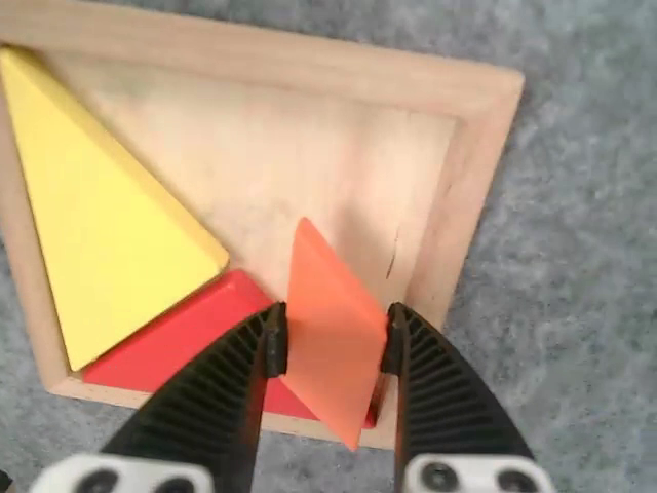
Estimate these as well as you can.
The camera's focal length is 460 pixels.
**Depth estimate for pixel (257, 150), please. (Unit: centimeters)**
Approximately 11.4cm.

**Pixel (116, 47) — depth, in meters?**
The camera is 0.100m from pixel (116, 47).

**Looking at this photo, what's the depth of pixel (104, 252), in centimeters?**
Looks like 12.4cm.

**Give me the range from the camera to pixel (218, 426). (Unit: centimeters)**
Pixel (218, 426) sits about 8.4cm away.

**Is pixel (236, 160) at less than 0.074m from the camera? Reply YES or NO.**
NO.

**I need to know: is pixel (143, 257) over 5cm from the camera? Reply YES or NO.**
YES.

